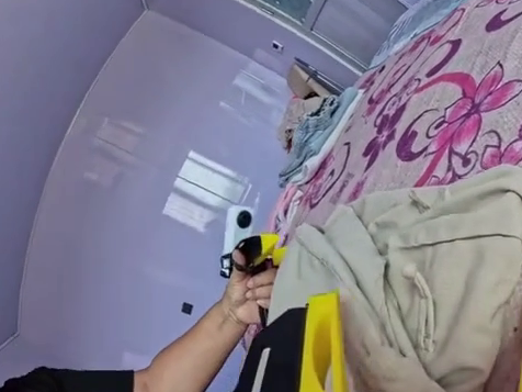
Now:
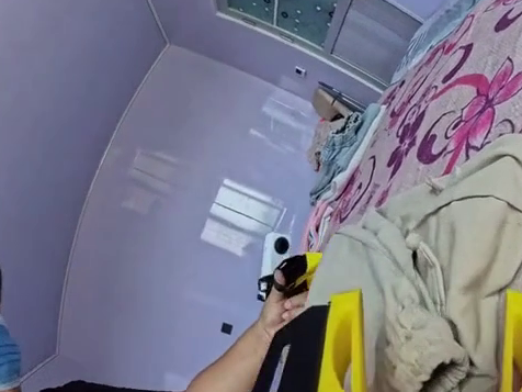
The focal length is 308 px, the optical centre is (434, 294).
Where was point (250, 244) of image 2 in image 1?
[212, 220]
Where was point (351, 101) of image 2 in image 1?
[327, 80]
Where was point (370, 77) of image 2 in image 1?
[348, 57]
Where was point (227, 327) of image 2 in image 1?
[188, 307]
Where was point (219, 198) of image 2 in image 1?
[184, 171]
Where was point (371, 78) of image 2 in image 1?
[349, 58]
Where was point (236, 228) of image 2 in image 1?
[199, 204]
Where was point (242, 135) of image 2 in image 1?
[213, 107]
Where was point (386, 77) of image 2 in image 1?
[365, 59]
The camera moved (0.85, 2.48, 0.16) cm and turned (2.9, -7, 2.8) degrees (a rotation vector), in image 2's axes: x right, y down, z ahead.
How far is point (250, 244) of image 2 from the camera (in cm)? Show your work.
Match in image 1: (212, 220)
Lens distortion: too large to triangulate
Depth by eye ≈ 254.2 cm
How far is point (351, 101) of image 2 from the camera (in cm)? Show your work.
Match in image 1: (327, 80)
Lens distortion: too large to triangulate
Depth by eye ≈ 225.8 cm
